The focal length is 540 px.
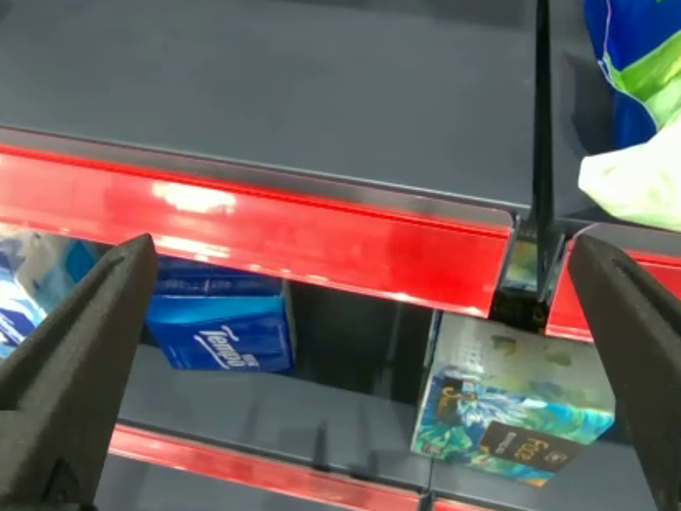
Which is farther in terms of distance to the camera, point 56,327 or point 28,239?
point 28,239

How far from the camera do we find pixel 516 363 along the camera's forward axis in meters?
0.427

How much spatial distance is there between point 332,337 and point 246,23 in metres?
0.426

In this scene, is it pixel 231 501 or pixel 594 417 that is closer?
pixel 594 417

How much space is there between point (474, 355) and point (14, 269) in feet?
1.316

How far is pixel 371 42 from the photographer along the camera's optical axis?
11.38 inches

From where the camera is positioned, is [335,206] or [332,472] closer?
[335,206]

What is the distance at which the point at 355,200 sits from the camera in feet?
0.771

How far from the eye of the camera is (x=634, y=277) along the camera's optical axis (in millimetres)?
109

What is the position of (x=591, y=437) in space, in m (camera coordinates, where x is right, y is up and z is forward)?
(0.201, -0.147, 0.438)

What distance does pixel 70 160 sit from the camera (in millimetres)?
257

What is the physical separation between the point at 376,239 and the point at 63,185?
155mm

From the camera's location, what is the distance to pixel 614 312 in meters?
0.108

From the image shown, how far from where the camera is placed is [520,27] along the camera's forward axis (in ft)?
0.960

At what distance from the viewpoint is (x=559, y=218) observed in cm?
21.1

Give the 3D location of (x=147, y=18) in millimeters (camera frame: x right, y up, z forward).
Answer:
(-109, 134, 303)

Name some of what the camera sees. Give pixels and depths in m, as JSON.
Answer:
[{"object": "red shelf rail", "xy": [287, 198], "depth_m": 0.239}]

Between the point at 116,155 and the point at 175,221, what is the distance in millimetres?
43
